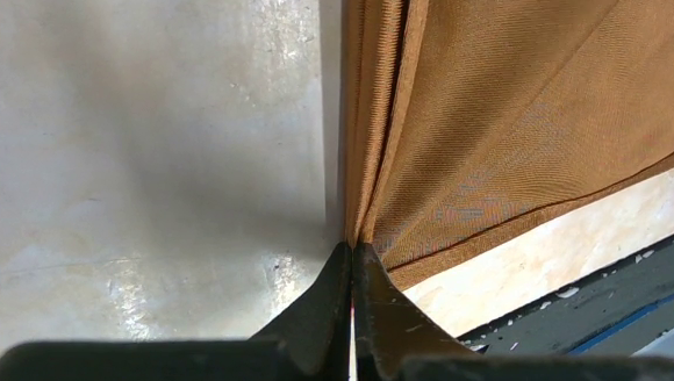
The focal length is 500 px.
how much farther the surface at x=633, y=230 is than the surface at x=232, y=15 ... 15.8 centimeters
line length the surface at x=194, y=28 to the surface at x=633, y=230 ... 24.9 centimeters
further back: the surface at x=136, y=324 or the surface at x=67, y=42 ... the surface at x=136, y=324
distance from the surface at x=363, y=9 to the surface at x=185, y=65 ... 4.0 centimeters
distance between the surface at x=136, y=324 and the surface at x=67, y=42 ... 7.2 centimeters
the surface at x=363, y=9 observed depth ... 11.0 centimeters
